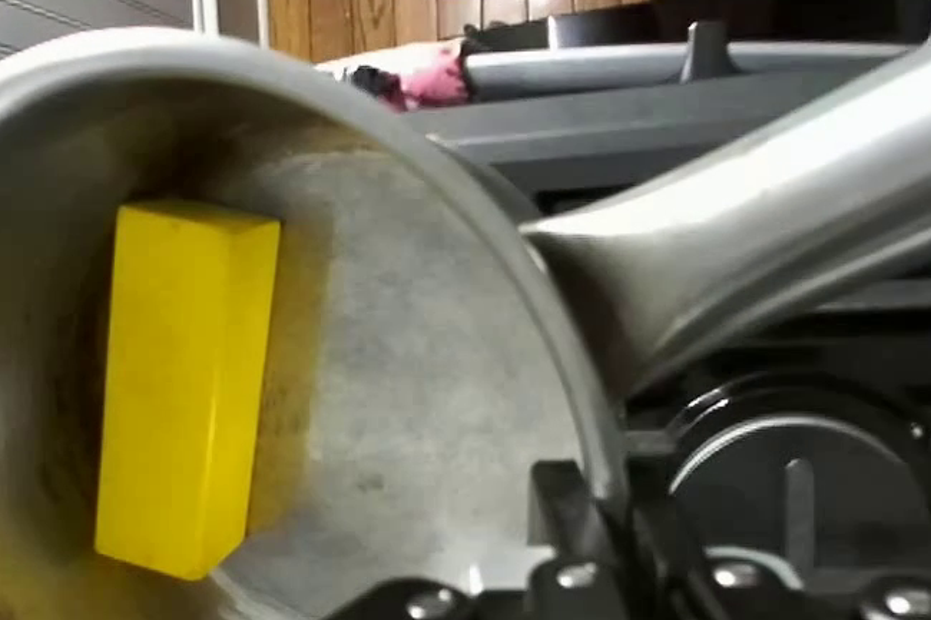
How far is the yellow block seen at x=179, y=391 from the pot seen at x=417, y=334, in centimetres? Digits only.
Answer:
5.1
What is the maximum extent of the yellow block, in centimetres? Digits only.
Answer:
8.1
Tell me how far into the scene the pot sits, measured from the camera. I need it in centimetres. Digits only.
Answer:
21.6
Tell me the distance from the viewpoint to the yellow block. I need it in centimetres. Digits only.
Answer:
21.8
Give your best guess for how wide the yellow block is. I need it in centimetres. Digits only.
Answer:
3.3
